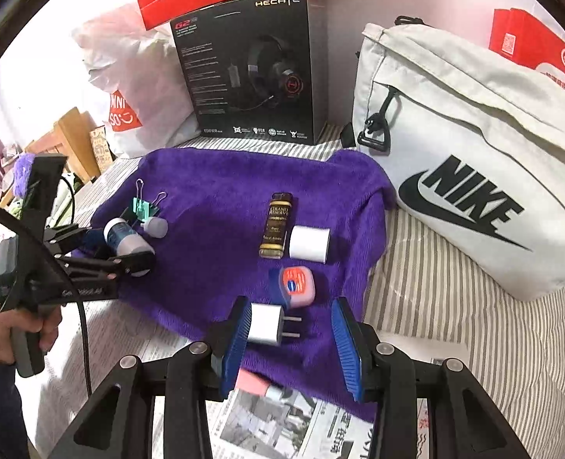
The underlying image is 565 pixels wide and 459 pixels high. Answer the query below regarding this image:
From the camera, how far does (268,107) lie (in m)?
0.32

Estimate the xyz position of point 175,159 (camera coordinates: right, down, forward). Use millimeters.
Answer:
(-158, -105, 319)

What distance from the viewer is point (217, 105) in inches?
13.45

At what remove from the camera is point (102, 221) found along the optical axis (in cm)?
25.7

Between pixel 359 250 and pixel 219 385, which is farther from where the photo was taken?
pixel 359 250

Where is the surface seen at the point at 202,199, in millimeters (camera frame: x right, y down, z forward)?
(-100, -37, 287)

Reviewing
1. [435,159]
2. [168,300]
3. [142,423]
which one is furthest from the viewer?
[168,300]

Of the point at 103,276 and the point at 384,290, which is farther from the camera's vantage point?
the point at 384,290

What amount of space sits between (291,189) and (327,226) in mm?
65

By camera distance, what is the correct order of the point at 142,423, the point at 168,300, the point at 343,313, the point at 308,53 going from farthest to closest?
the point at 308,53 → the point at 168,300 → the point at 343,313 → the point at 142,423

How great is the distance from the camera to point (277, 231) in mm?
229

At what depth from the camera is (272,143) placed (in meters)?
0.36

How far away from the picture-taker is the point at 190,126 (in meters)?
0.39

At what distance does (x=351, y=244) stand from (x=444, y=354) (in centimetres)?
13.0

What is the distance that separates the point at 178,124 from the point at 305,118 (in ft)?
0.75

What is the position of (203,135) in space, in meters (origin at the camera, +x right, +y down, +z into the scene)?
(-0.145, -0.174, 0.404)

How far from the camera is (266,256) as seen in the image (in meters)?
0.22

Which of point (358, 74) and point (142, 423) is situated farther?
point (358, 74)

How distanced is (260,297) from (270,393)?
82mm

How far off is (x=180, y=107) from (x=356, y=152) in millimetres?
307

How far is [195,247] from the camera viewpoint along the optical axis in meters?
0.24

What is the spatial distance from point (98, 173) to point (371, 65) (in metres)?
0.98

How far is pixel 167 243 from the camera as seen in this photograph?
9.82 inches
